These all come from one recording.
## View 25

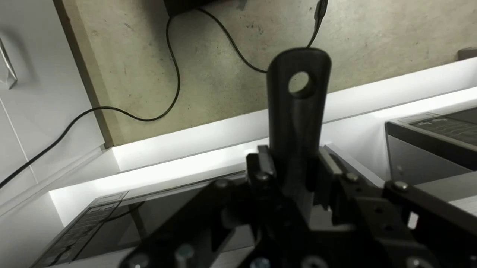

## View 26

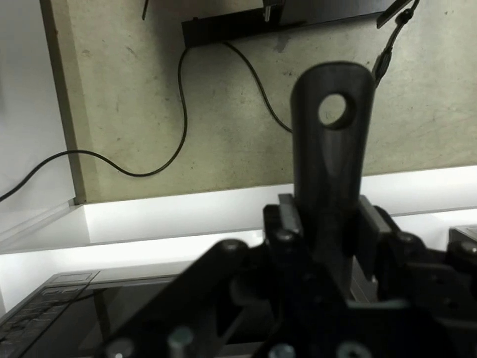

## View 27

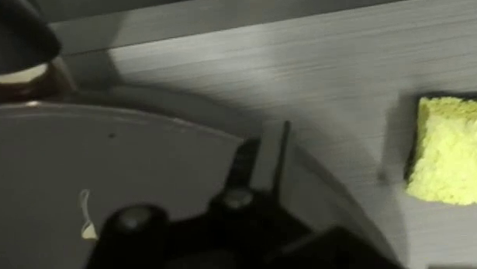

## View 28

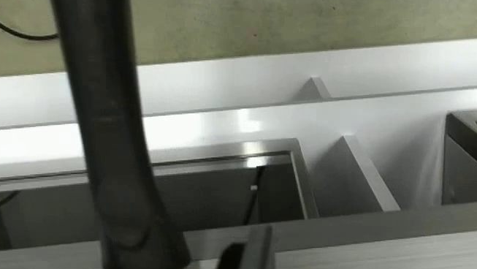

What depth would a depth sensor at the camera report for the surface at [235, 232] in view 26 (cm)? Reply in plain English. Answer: Along the camera's viewing axis, the surface at [235, 232] in view 26 is 69.1 cm out.
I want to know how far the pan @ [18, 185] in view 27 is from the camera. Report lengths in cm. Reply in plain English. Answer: The distance between the lens and the pan @ [18, 185] in view 27 is 35.0 cm.
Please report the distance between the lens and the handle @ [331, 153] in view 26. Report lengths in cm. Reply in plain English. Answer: The scene depth at the handle @ [331, 153] in view 26 is 13.1 cm.
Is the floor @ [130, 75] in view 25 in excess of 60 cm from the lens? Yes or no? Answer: yes
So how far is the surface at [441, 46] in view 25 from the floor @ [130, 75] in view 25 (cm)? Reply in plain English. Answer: The 3D distance between the surface at [441, 46] in view 25 and the floor @ [130, 75] in view 25 comes to 128.4 cm.
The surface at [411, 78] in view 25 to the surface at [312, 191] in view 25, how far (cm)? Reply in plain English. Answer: The segment joining the surface at [411, 78] in view 25 and the surface at [312, 191] in view 25 has a length of 108.5 cm.
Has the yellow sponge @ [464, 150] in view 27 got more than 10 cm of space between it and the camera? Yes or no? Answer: yes
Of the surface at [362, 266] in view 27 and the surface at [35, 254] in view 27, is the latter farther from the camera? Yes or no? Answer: yes
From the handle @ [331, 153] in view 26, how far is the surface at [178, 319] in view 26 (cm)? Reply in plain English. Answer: The handle @ [331, 153] in view 26 and the surface at [178, 319] in view 26 sit about 7.7 cm from each other.
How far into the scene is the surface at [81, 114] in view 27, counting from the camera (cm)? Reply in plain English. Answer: The surface at [81, 114] in view 27 has a depth from the camera of 24.2 cm.
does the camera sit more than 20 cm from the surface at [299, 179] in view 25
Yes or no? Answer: no
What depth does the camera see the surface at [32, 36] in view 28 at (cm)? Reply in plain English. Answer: The distance from the camera to the surface at [32, 36] in view 28 is 127.5 cm.
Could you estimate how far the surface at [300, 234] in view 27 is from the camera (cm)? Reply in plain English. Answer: Relative to the camera, the surface at [300, 234] in view 27 sits at a depth of 10.6 cm.
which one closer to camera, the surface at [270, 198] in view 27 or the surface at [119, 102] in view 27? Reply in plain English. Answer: Of the surface at [270, 198] in view 27 and the surface at [119, 102] in view 27, the lower depth value goes to the surface at [270, 198] in view 27.
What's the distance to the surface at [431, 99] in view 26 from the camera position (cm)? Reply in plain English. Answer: The surface at [431, 99] in view 26 sits 110.2 cm from the camera.
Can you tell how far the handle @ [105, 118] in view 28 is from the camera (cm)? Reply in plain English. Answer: Looking through the camera, the handle @ [105, 118] in view 28 is about 22.2 cm away.
